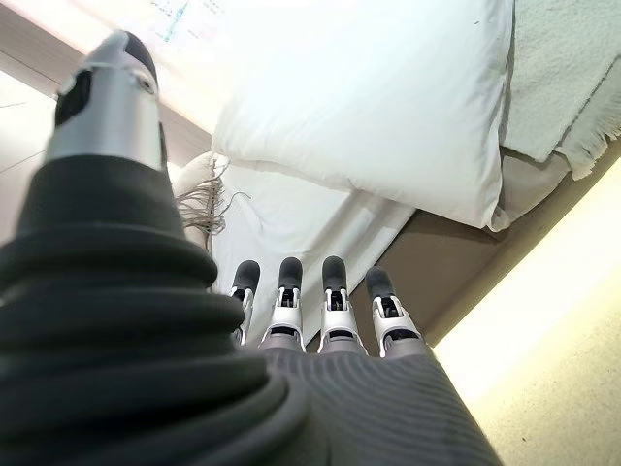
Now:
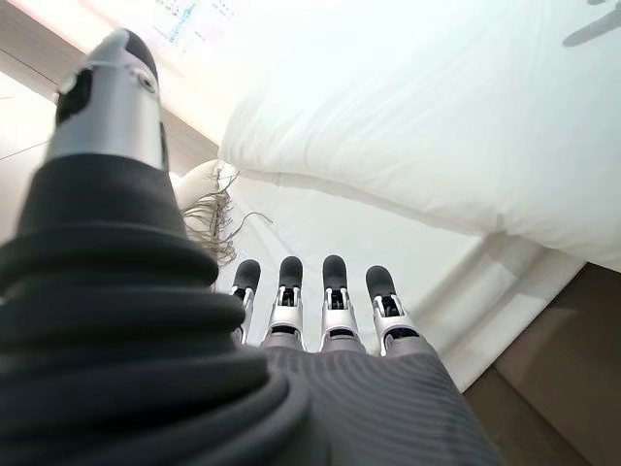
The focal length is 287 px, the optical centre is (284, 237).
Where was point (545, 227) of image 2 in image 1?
[377, 186]
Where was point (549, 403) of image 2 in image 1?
[401, 292]
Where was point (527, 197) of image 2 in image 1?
[367, 170]
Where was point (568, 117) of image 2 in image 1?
[383, 125]
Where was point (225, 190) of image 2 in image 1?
[219, 177]
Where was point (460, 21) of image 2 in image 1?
[350, 59]
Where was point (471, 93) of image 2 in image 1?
[345, 110]
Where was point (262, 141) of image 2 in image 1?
[242, 136]
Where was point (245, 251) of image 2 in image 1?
[233, 224]
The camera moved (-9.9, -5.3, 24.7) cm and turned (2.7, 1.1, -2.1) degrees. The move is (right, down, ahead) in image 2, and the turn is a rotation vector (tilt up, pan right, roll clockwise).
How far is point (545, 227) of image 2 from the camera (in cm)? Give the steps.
Match in image 1: (377, 186)
Lens distortion: small
Without the rotation = (377, 186) rotated by (-2.7, -1.1, 2.1) degrees = (372, 203)
Shift in x = 372 − 545 = -173 px
Pixels from centre = 372 − 284 = 88 px
Depth = (focal length × move right − pixels from centre × move ahead) / shift = (287 × (-9.9) − 88 × 24.7) / (-173) = (-2841.3 − 2173.6) / (-173) = -5014.9 / (-173) = 29.0 cm
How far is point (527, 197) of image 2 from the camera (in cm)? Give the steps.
Match in image 1: (367, 170)
Lens distortion: small
Without the rotation = (367, 170) rotated by (-2.7, -1.1, 2.1) degrees = (362, 187)
Shift in x = 362 − 527 = -165 px
Pixels from centre = 362 − 284 = 78 px
Depth = (focal length × move right − pixels from centre × move ahead) / shift = (287 × (-9.9) − 78 × 24.7) / (-165) = (-2841.3 − 1926.6) / (-165) = -4767.9 / (-165) = 28.9 cm
